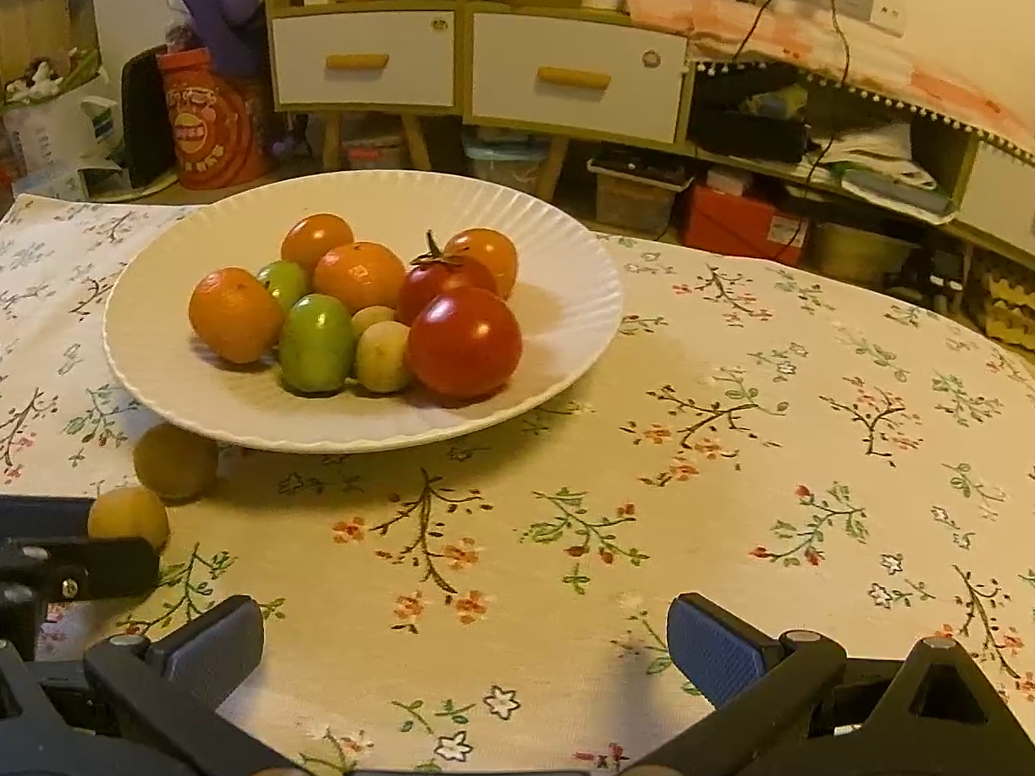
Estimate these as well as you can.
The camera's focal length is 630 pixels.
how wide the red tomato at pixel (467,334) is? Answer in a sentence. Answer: To grasp the red tomato at pixel (467,334), the gripper must open about 3.5 cm.
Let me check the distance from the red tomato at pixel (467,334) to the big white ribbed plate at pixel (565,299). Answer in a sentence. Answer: The big white ribbed plate at pixel (565,299) lies at a distance from the red tomato at pixel (467,334) of about 7.4 cm.
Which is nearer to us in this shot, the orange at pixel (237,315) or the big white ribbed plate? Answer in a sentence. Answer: Looking at the orange at pixel (237,315) and the big white ribbed plate, what sits nearer the lens is the orange.
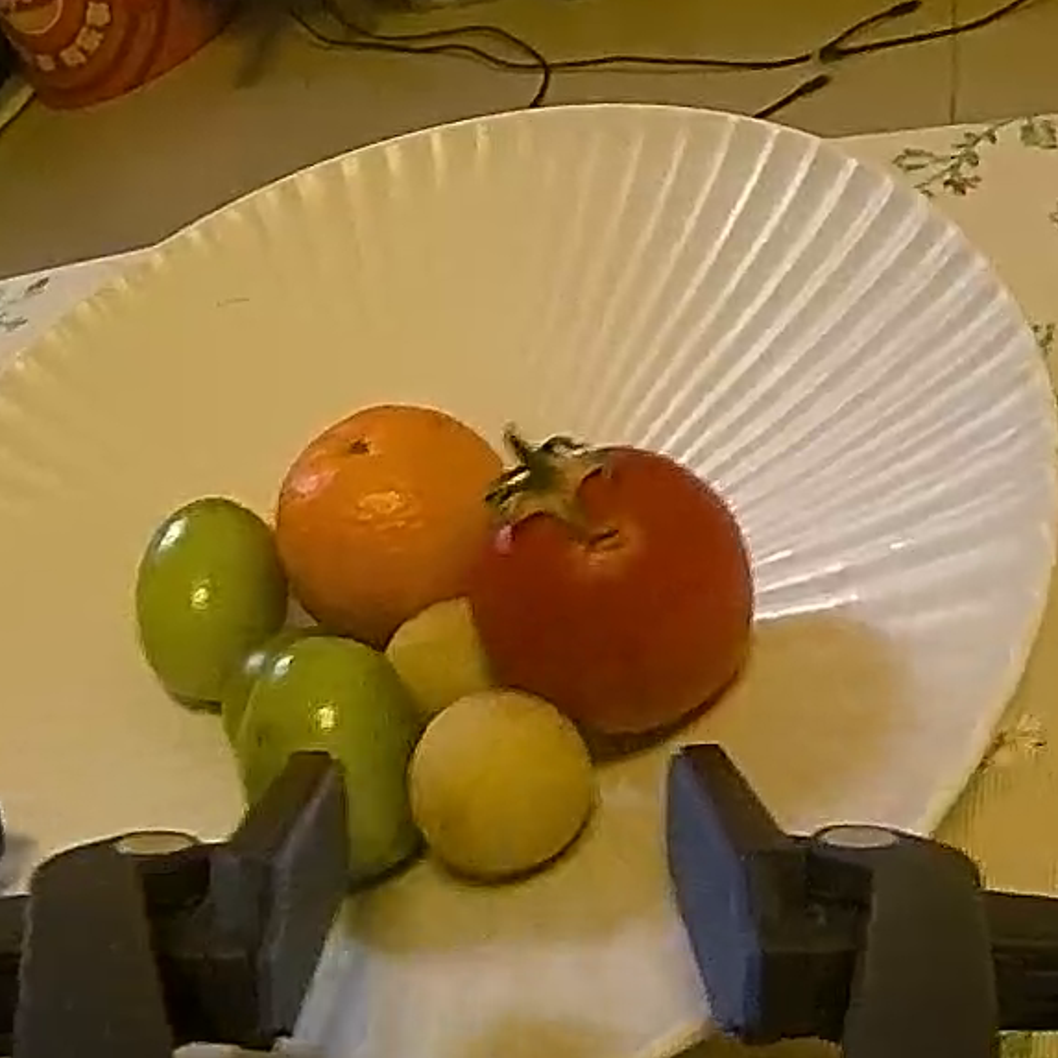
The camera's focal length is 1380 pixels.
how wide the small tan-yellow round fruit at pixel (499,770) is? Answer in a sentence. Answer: To grasp the small tan-yellow round fruit at pixel (499,770), the gripper must open about 2.4 cm.
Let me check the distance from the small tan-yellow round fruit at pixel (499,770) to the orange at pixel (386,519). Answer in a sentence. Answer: The orange at pixel (386,519) lies at a distance from the small tan-yellow round fruit at pixel (499,770) of about 5.4 cm.
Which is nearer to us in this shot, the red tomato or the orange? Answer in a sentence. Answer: Looking at the red tomato and the orange, what sits nearer the lens is the red tomato.
